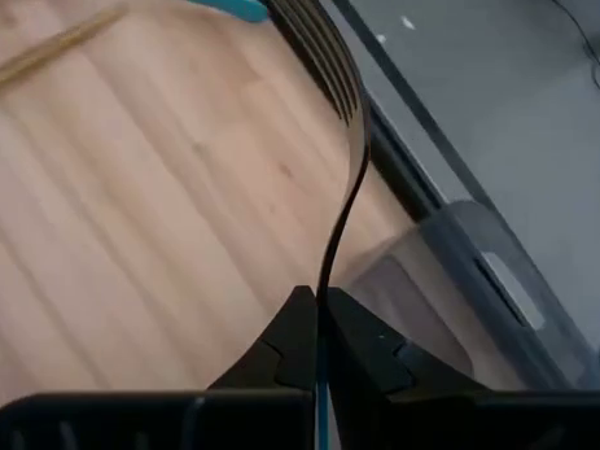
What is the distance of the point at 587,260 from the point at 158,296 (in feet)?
6.213

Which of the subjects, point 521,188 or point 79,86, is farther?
point 521,188

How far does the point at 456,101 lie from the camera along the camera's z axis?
162.4 cm

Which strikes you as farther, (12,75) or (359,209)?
(359,209)

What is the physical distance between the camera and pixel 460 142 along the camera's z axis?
5.168 feet

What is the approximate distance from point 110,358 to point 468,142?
1.603 meters

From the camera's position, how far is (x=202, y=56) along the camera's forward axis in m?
0.283

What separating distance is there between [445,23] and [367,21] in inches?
15.33

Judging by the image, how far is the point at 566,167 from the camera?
1.786 meters

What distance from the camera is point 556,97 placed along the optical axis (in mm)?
1889

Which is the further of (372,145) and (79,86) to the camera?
(372,145)

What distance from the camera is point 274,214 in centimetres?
27.2

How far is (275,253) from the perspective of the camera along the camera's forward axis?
0.870 ft

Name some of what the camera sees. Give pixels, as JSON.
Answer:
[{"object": "blue handle", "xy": [322, 403]}]

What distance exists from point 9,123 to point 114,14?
9.8cm

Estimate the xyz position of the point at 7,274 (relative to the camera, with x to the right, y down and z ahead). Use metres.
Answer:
(-0.147, 0.025, 0.204)

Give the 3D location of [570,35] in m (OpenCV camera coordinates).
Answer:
(1.306, -0.913, 2.073)

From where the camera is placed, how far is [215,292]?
0.243m
